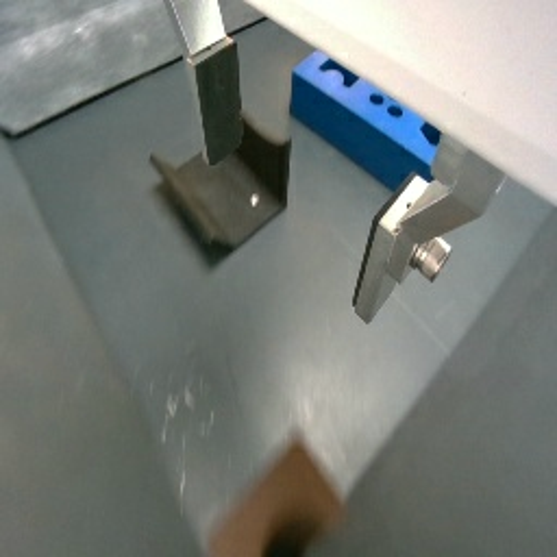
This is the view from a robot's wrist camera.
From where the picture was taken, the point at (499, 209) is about 41.1 cm away.
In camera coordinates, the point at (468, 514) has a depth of 20.3 cm.
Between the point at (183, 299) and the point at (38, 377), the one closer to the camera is the point at (38, 377).
